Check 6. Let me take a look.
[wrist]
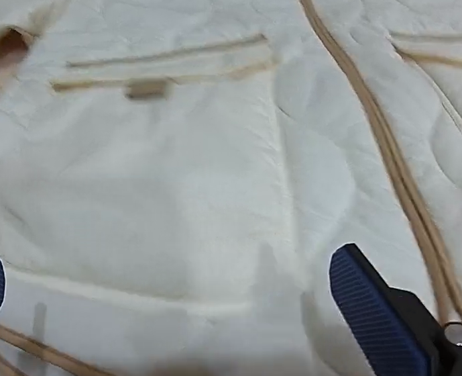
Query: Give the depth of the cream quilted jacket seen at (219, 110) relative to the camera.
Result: The camera is separated from the cream quilted jacket seen at (219, 110) by 0.225 metres.
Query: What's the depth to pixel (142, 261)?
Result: Pixel (142, 261) sits 0.164 metres from the camera.
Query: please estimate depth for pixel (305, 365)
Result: Seen from the camera, pixel (305, 365) lies at a depth of 0.136 metres.
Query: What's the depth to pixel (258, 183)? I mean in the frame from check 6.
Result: The distance between the camera and pixel (258, 183) comes out to 0.189 metres.
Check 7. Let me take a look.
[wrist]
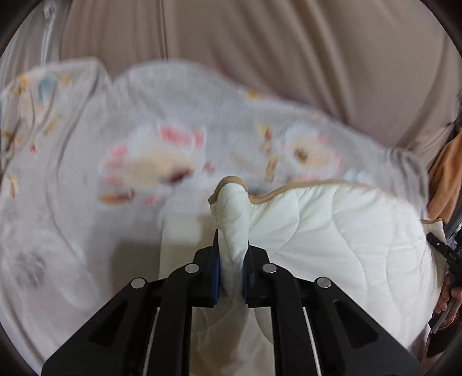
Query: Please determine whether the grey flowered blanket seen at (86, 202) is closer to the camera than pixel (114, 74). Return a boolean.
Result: True
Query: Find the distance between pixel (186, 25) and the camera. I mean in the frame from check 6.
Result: From where the picture was taken, pixel (186, 25) is about 0.329 metres away.
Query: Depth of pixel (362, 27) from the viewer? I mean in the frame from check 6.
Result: The estimated depth of pixel (362, 27) from the camera is 0.316 metres.
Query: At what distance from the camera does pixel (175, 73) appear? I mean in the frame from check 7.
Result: Relative to the camera, pixel (175, 73) sits at a depth of 0.362 metres.
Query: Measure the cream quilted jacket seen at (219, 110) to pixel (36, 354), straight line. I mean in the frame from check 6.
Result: The estimated distance from pixel (36, 354) to the cream quilted jacket seen at (219, 110) is 0.154 metres.
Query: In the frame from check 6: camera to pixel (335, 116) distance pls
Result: The z-distance from the camera to pixel (335, 116) is 0.229 metres.
